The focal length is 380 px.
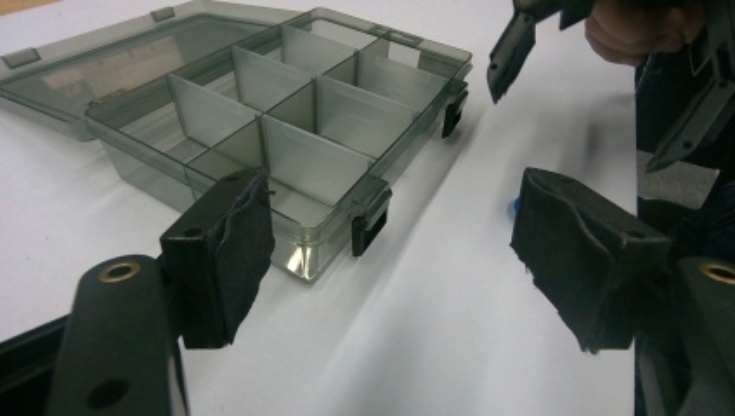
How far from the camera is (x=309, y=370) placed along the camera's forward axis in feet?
0.456

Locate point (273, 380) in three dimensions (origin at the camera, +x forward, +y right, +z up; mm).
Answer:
(135, -34, -63)

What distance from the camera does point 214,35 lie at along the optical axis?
1.101 ft

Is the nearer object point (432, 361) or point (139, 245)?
point (432, 361)

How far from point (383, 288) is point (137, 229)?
4.68 inches

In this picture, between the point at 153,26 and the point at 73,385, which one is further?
the point at 153,26

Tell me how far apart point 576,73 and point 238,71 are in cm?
32.0

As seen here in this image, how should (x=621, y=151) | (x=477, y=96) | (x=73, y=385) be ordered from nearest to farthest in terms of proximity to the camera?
(x=73, y=385)
(x=621, y=151)
(x=477, y=96)

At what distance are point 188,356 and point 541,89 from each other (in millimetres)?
338

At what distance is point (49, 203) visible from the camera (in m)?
0.182

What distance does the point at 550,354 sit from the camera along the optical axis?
0.154 meters

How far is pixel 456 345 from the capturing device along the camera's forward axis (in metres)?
0.152

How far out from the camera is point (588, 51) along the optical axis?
16.36 inches

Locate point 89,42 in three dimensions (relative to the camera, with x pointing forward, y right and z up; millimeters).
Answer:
(301, -223, 133)

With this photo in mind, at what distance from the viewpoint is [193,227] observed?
0.239 ft

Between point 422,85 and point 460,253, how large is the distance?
0.370 feet

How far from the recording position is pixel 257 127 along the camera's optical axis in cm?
18.2

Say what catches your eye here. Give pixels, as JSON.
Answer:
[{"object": "clear grey organizer box", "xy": [286, 130]}]
